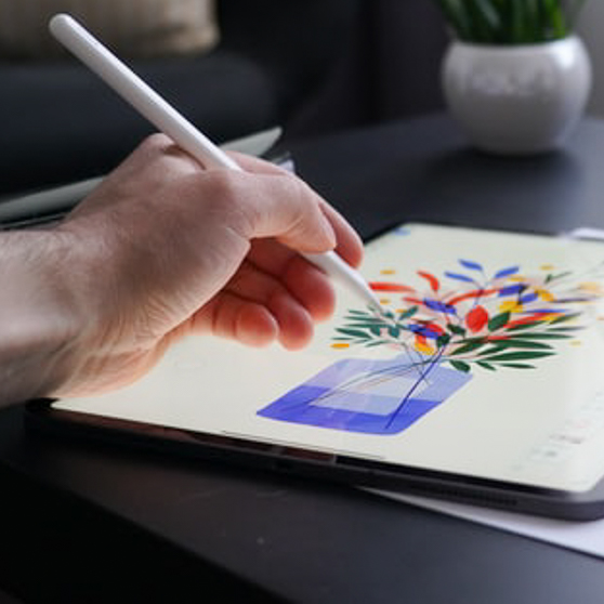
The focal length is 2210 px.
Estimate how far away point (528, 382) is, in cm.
75.3
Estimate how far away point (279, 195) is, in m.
0.739
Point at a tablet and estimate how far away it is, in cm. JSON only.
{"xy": [478, 371], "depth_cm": 76.2}
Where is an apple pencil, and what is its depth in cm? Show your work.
Location: (178, 127)
Edge pixels: (52, 18), (382, 310)
Span in pixels = sqrt((382 - 52)^2 + (310 - 18)^2) = 441 px
Actual span ≈ 15.7 cm
Distance from the camera = focal length * actual span / span in pixels = 2210 * 15.7 / 441 = 78.7 cm
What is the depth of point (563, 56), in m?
1.100
